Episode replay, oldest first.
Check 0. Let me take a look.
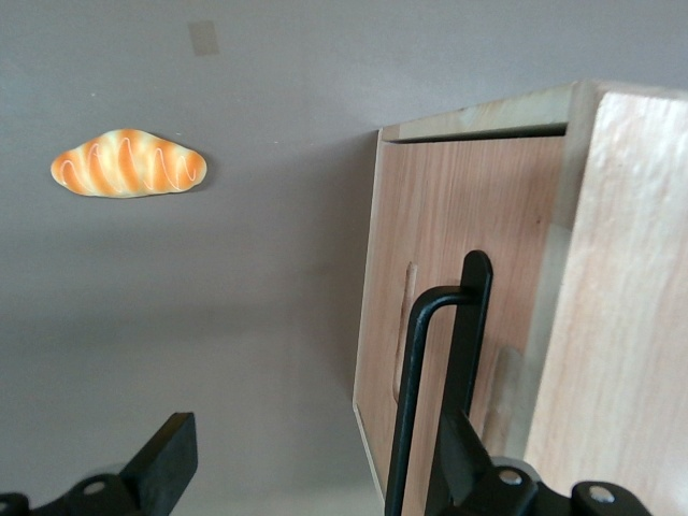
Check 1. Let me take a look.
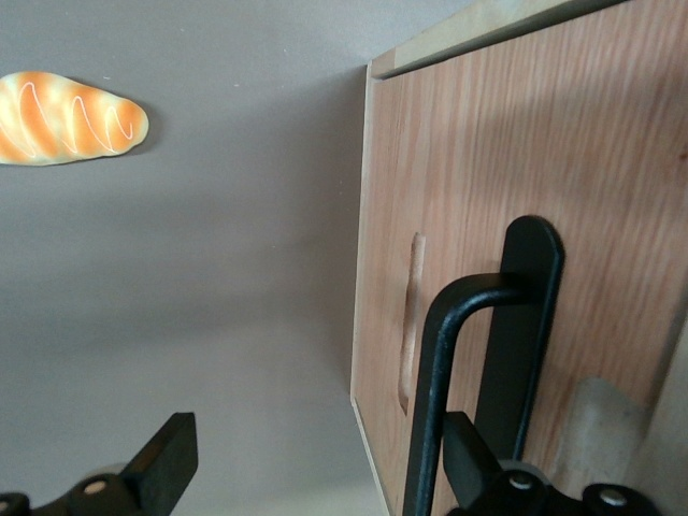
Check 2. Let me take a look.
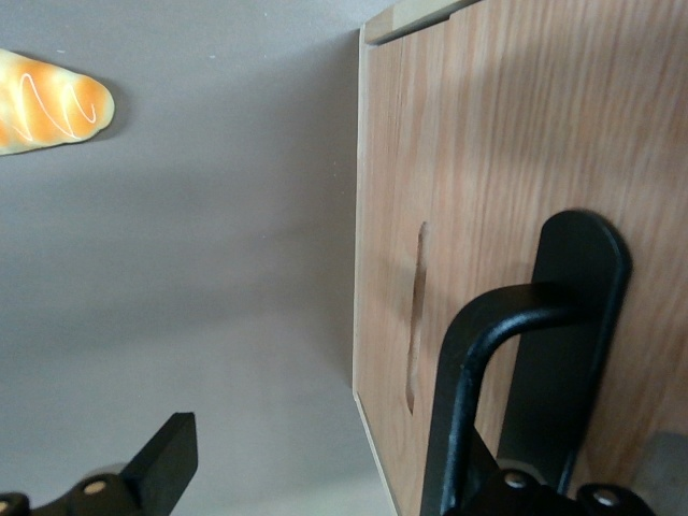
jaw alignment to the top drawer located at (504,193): 68 millimeters to the right, 79 millimeters up.
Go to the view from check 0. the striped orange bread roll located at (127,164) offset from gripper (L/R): 189 millimeters to the left.
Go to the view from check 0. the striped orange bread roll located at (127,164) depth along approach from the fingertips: 241 millimeters.
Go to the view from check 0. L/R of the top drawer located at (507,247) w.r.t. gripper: Right.
